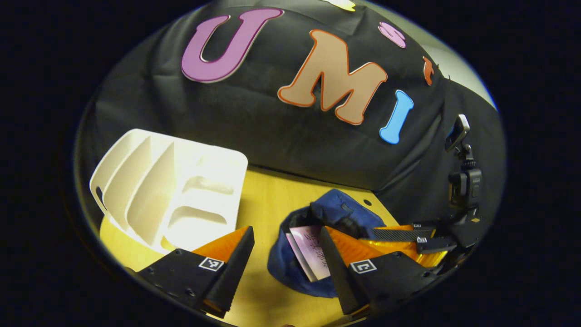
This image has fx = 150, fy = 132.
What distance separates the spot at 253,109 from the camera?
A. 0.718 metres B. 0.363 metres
B
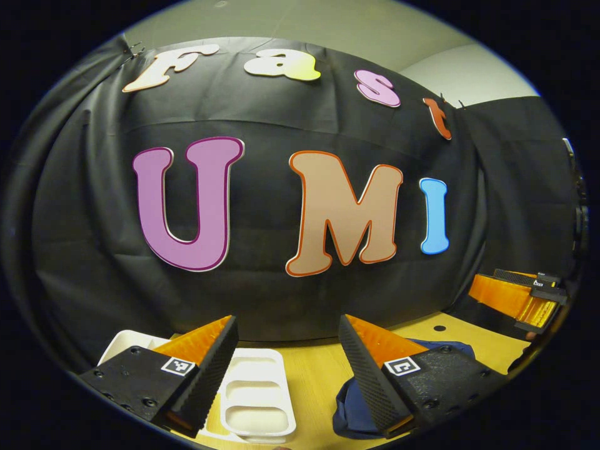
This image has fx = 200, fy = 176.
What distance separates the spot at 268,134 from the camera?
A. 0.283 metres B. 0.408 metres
B
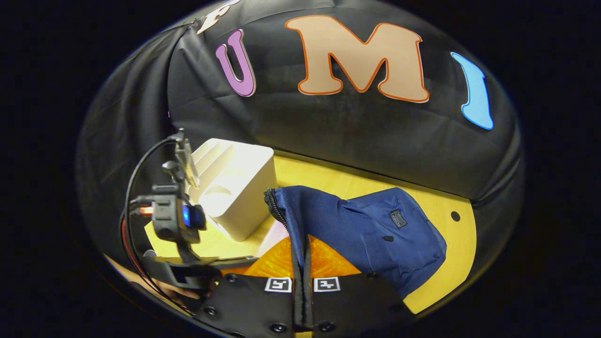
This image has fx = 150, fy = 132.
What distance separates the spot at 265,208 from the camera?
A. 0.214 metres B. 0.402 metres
B
